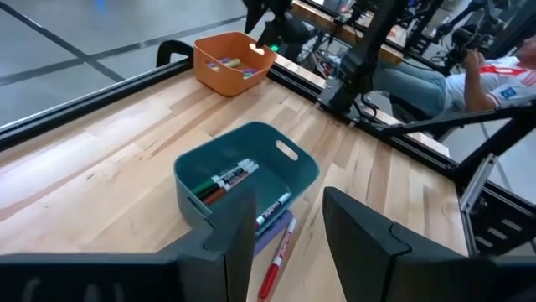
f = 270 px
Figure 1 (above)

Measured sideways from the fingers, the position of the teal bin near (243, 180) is 5.6 centimetres left.
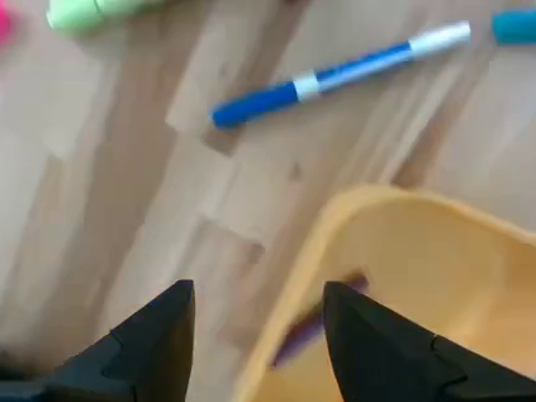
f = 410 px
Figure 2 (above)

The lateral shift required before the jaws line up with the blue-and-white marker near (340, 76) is 4.8 centimetres right.
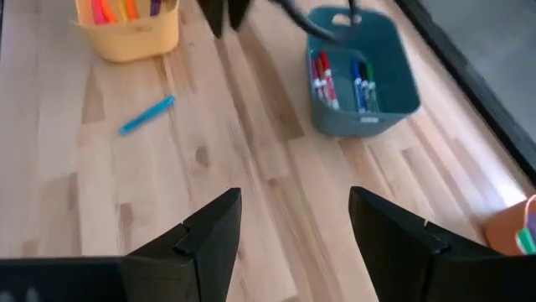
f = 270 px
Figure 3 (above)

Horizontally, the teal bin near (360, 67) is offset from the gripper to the right.
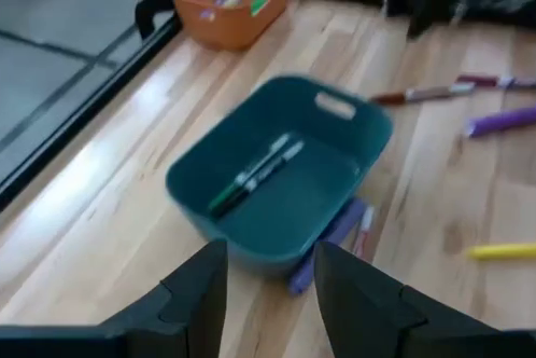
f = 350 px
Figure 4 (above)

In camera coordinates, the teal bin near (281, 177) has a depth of 39.9 centimetres.
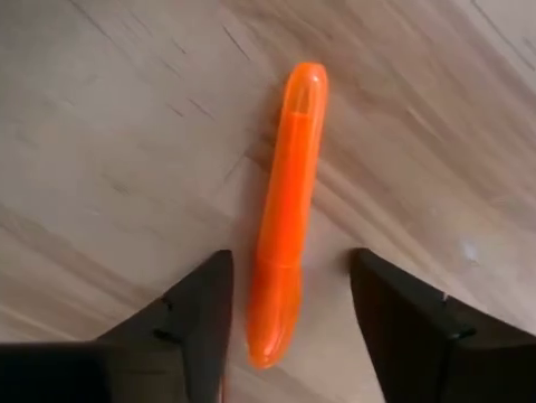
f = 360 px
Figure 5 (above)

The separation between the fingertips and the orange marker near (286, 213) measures 2.4 centimetres.
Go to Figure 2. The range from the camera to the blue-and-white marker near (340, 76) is 21.4 centimetres.
